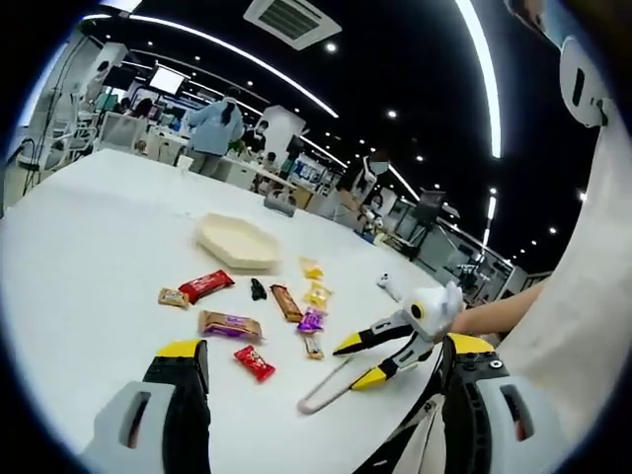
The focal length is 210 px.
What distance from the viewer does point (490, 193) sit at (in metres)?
3.015

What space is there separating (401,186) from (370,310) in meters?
5.225

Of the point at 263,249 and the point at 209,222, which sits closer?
the point at 209,222

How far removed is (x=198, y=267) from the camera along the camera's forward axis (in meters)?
0.313

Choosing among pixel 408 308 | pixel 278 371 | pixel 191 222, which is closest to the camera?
pixel 278 371

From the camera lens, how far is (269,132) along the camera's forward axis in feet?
16.143

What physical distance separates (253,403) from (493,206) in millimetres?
4999

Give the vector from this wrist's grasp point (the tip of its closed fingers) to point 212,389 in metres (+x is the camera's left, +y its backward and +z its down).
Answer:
(0.106, -0.023, 0.094)

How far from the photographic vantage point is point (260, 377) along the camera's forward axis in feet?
0.613

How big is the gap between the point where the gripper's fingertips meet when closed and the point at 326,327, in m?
0.250

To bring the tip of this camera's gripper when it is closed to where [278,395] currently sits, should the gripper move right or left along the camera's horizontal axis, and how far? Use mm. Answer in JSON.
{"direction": "left", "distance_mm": 46}

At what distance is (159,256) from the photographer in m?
0.269

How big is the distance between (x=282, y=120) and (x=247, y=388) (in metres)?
6.029

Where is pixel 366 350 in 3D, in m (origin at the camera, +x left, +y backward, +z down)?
(-0.080, -0.341, 0.195)

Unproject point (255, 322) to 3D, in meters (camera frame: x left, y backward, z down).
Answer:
(0.092, -0.260, 0.108)

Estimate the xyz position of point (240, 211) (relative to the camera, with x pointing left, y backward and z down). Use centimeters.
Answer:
(29.6, -70.4, -11.3)

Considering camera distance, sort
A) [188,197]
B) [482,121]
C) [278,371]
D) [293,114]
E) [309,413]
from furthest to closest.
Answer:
1. [293,114]
2. [482,121]
3. [188,197]
4. [278,371]
5. [309,413]

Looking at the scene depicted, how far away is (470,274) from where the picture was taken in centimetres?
440.3

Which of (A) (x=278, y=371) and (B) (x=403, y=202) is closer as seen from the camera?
(A) (x=278, y=371)

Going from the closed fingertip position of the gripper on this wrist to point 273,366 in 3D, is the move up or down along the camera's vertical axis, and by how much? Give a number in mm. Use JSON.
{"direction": "down", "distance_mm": 96}

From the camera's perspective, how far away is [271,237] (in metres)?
0.527

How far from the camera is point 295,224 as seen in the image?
0.949 m

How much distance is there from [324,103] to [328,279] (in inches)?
165.82

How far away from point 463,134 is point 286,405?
11.862 feet

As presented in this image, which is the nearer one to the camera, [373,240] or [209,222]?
[209,222]

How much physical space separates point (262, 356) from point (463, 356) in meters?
0.226

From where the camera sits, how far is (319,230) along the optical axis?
1.085 m
